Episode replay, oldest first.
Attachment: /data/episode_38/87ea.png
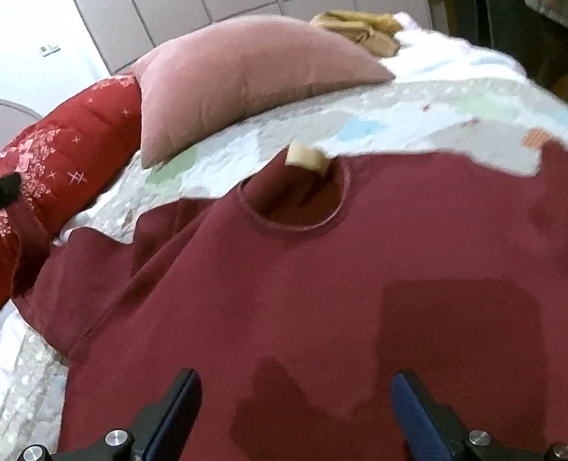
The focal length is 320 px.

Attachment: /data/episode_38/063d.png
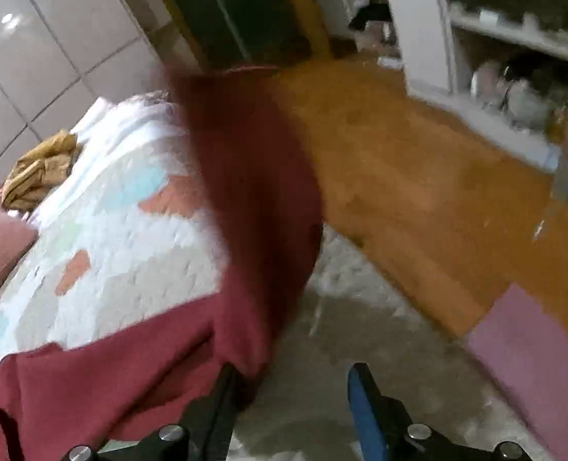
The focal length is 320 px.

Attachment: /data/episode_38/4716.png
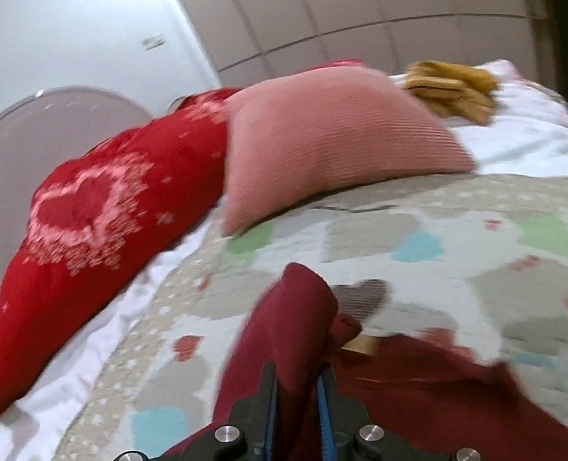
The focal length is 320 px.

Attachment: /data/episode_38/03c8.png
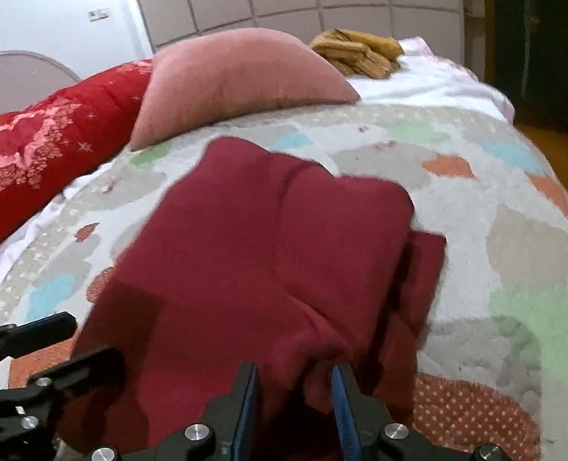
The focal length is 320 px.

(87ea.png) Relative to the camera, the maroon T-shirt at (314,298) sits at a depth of 17.7 cm.
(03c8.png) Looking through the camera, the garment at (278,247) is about 18.0 cm away.
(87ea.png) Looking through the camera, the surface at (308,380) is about 14.3 cm away.
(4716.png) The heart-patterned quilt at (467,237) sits 33.2 cm from the camera.
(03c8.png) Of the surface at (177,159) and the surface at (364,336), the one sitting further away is the surface at (177,159).
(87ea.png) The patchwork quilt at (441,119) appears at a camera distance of 32.3 cm.
